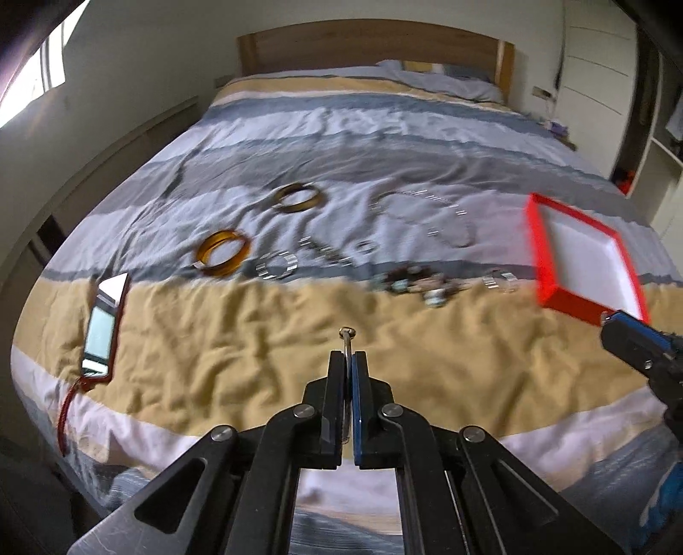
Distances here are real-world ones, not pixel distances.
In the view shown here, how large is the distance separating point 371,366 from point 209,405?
14.4cm

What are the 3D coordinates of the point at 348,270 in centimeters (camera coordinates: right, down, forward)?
(0.2, -2.1, 27.7)

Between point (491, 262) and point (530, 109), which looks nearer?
point (491, 262)

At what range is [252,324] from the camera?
0.767 ft

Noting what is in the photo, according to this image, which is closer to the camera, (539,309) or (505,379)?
(505,379)

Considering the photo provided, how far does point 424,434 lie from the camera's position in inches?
2.63

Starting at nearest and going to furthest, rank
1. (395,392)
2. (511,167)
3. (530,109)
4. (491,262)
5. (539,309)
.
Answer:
(395,392) → (539,309) → (491,262) → (511,167) → (530,109)

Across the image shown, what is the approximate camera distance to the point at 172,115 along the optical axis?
1.19 meters

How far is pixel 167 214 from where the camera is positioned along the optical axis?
1.205ft

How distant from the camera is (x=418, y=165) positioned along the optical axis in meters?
0.43

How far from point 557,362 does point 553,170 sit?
58.2 centimetres

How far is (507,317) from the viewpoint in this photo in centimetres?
22.2

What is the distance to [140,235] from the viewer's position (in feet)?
1.07

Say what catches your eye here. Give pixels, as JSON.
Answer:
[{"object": "large thin silver hoop", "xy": [347, 337]}, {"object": "red case", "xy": [102, 329]}]

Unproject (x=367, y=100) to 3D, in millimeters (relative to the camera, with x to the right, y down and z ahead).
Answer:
(80, -749, 841)

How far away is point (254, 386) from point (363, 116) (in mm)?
783

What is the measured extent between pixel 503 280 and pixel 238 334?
28.7 centimetres

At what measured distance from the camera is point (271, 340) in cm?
22.3
